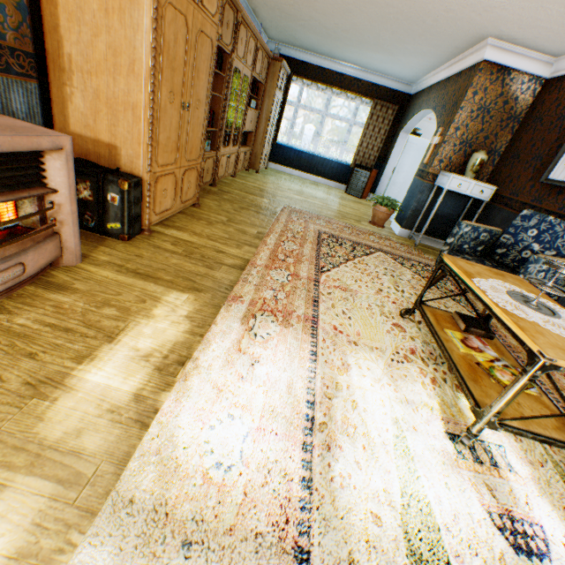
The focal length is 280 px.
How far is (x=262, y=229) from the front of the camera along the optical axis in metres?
3.94

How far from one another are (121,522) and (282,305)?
1.63 meters

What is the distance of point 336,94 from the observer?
8.37 meters

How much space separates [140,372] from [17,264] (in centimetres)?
100

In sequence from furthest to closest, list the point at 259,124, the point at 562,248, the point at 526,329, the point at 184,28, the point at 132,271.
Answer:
the point at 259,124
the point at 562,248
the point at 184,28
the point at 132,271
the point at 526,329

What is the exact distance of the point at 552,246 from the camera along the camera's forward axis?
9.85ft

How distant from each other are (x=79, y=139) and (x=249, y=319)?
2.26 meters

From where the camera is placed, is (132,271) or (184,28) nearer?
(132,271)

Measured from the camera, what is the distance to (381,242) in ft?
16.3

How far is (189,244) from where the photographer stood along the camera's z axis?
2939 millimetres

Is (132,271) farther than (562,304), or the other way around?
(562,304)

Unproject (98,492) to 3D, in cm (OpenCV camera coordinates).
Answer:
(-67, 76, 103)

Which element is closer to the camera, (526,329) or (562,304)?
(526,329)

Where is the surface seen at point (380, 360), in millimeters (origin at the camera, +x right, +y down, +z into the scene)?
(722, 573, 2072)

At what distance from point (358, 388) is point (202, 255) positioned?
190 centimetres

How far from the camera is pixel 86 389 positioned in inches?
52.9

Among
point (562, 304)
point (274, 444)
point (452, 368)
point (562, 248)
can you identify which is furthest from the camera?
point (562, 304)

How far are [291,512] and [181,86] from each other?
338cm

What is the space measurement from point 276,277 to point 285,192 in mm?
4378

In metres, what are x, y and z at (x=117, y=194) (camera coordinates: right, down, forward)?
(-1.40, -0.75, 2.41)

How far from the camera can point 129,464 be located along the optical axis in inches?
43.5

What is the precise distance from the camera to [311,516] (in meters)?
1.11

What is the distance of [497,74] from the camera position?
14.8 feet
